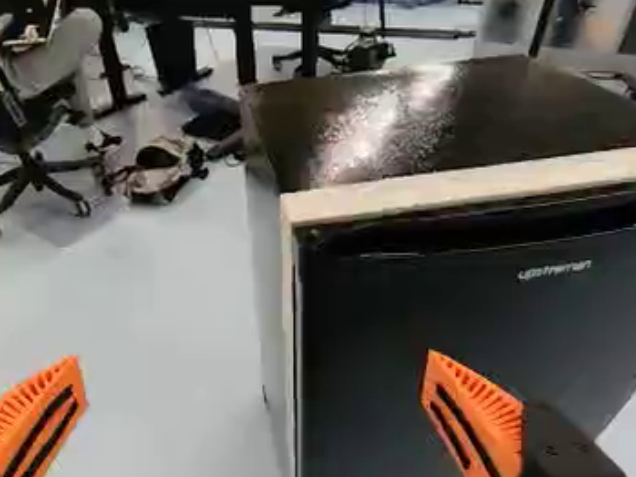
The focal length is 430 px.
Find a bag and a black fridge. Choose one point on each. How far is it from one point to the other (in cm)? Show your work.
Bag: pixel (170, 162), depth ≈ 200.7 cm
Black fridge: pixel (498, 215), depth ≈ 37.2 cm
Gap across the image ≈ 75.8 cm
Depth gap = 200.7 - 37.2 = 163.5 cm
Straight-line distance = √(gap across the image² + depth gap²) = √(75.8² + 163.5²) = 180.2 cm
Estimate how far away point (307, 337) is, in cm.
42.4
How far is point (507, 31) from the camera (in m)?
3.037
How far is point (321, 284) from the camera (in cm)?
37.8
